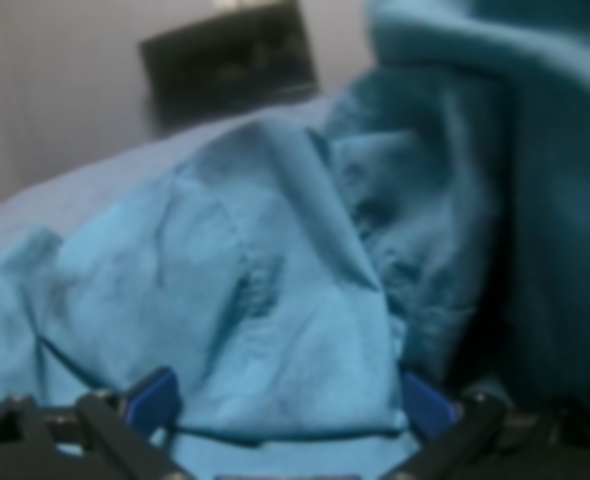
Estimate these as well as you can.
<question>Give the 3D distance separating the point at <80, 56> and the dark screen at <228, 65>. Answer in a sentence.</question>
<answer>I'd say 3.0 ft.</answer>
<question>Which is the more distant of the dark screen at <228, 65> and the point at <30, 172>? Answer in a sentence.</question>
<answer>The point at <30, 172> lies farther out.</answer>
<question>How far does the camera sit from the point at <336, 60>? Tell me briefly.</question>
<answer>Looks like 5.7 ft.</answer>
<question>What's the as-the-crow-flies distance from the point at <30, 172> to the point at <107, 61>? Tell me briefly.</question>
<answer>Looks like 2.8 ft.</answer>
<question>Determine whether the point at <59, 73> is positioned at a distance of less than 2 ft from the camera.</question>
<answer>no</answer>
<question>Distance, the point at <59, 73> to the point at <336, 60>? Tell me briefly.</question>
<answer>5.0 ft or so.</answer>
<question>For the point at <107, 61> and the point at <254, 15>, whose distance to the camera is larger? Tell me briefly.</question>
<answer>The point at <107, 61>, by depth.</answer>
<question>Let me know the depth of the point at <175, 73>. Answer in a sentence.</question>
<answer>It's roughly 5.1 ft from the lens.</answer>
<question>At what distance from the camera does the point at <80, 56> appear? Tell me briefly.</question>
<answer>About 5.5 ft.</answer>
